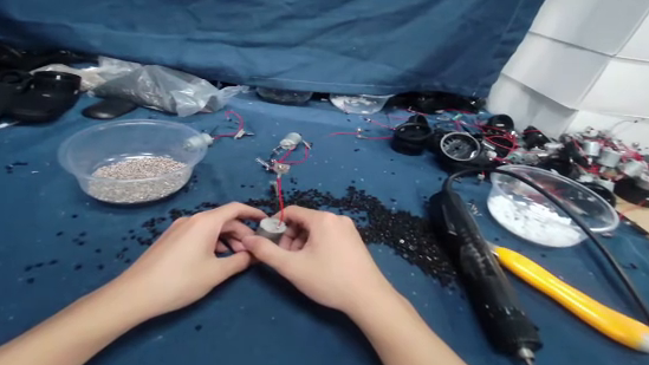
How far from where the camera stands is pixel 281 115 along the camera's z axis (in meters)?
0.65

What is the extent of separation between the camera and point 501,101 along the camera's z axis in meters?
0.81

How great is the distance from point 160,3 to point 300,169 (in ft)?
1.40

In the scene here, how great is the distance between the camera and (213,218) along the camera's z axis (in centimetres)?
33.5

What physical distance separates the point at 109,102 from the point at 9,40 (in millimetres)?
227

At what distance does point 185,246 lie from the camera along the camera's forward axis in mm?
316

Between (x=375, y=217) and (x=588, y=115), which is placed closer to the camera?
(x=375, y=217)

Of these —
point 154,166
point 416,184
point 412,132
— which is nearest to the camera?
point 154,166

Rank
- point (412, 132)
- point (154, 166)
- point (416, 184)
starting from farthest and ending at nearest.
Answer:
point (412, 132)
point (416, 184)
point (154, 166)

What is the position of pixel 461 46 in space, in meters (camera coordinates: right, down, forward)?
(0.258, -0.330, 0.646)

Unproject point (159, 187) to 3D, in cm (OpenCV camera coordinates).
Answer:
(-17.5, 0.5, 41.7)

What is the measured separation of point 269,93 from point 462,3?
40.7 cm

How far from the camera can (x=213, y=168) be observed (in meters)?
0.48

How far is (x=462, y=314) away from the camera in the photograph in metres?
0.39

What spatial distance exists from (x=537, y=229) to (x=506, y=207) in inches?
1.79

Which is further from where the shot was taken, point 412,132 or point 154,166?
point 412,132

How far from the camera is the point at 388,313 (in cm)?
31.1

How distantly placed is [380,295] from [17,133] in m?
0.48

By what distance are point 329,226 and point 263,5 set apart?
49.1 centimetres

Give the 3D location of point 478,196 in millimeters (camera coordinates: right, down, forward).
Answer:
(209, 20, 545)

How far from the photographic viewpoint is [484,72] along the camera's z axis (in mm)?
707

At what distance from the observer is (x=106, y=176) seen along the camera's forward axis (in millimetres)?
430

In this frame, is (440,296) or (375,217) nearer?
(440,296)
